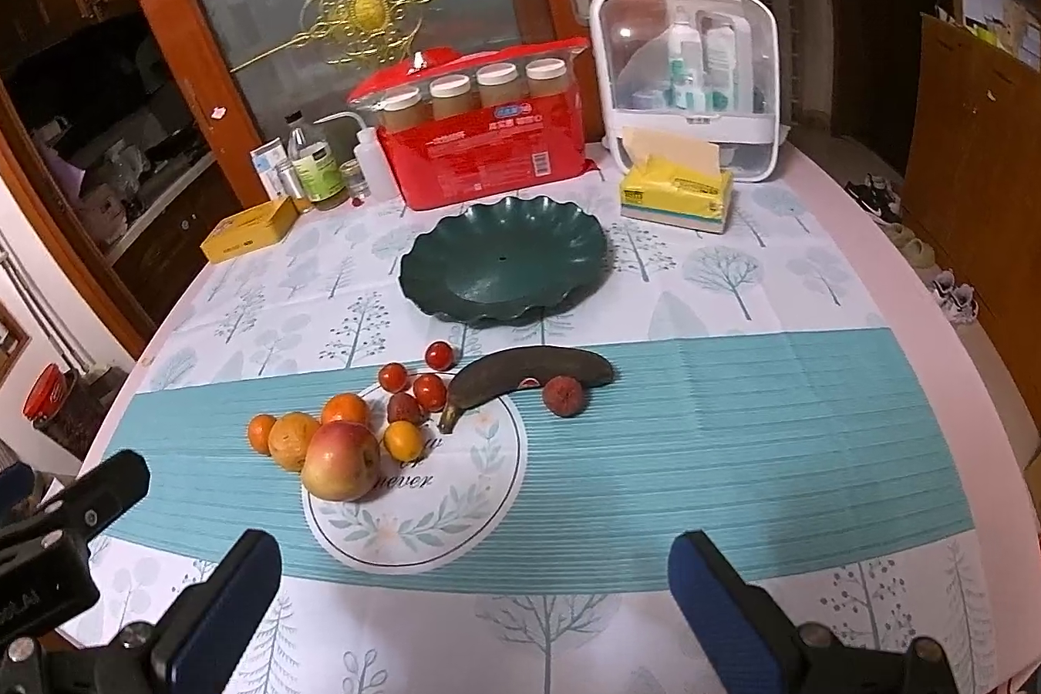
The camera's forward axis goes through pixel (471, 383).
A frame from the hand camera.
Question: Find the yellow tissue pack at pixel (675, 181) in the camera frame (x forward, y left, z up) and report its coordinates in cm.
Answer: (48.6, -24.1, 25.8)

Question: where is the apple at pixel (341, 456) relative to the camera? answer as x, y, z in cm, using x forward, y left, z up.
Answer: (34.8, 10.1, -4.5)

